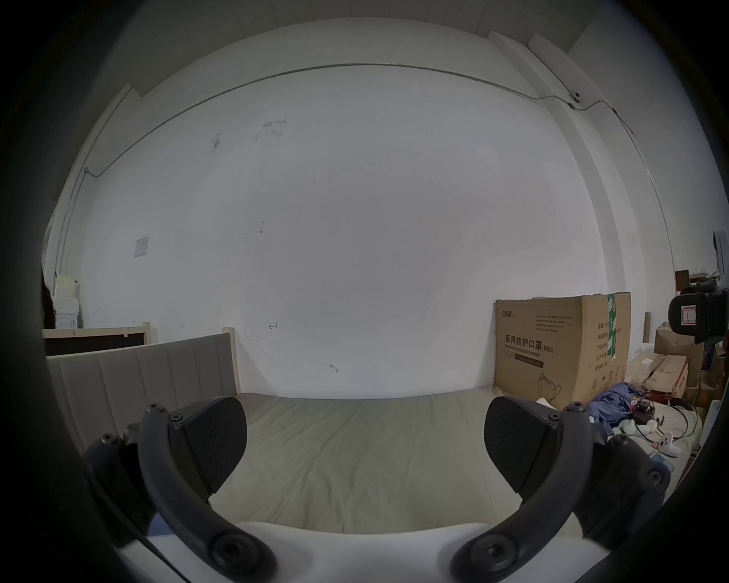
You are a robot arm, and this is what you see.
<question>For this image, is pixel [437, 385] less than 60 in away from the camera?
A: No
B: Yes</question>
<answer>B</answer>
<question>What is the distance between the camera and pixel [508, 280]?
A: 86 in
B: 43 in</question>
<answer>B</answer>
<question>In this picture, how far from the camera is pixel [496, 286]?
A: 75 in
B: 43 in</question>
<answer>B</answer>
